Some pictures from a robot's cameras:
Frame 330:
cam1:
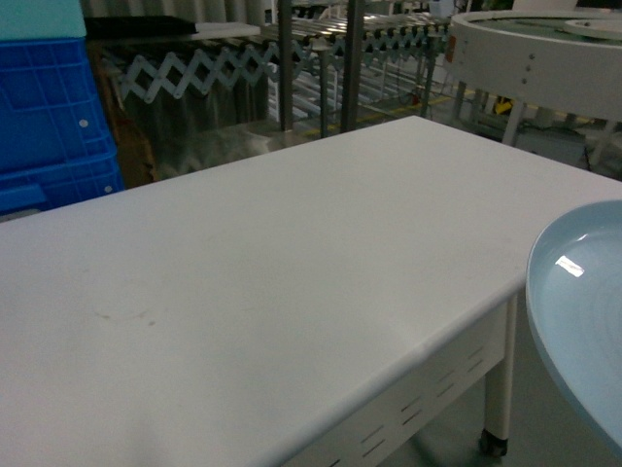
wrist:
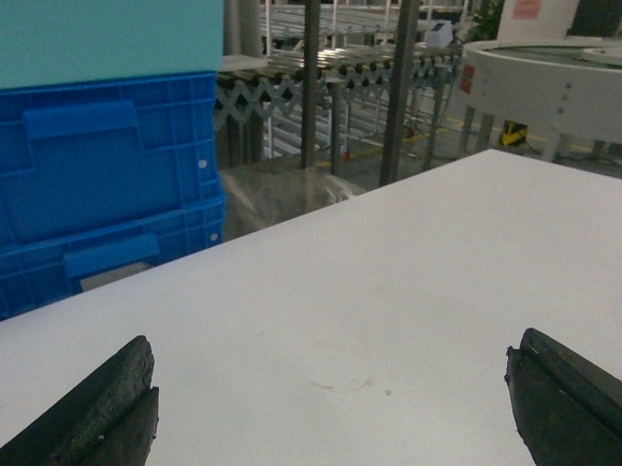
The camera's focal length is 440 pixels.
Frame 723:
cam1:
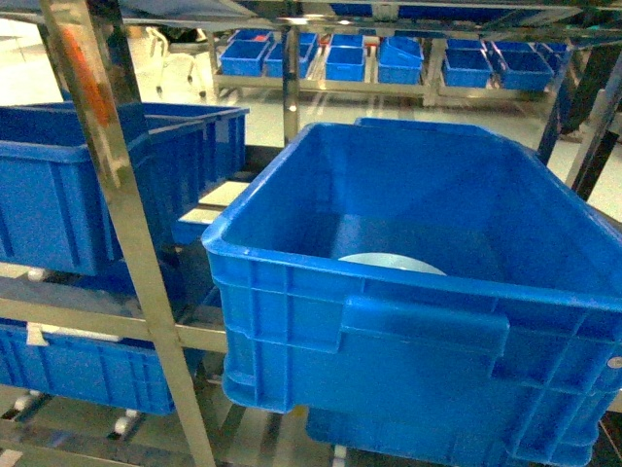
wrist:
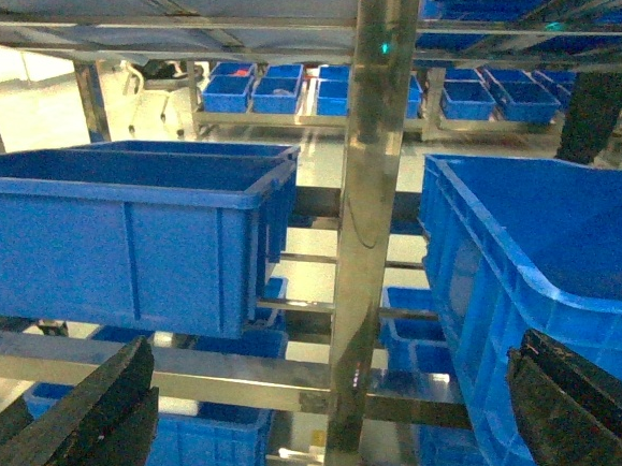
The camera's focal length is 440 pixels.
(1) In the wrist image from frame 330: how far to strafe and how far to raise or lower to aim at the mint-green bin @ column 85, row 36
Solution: Move 20.8 cm left and 4.1 cm up.
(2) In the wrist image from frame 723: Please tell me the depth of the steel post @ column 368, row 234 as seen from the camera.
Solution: Depth: 34.9 cm.
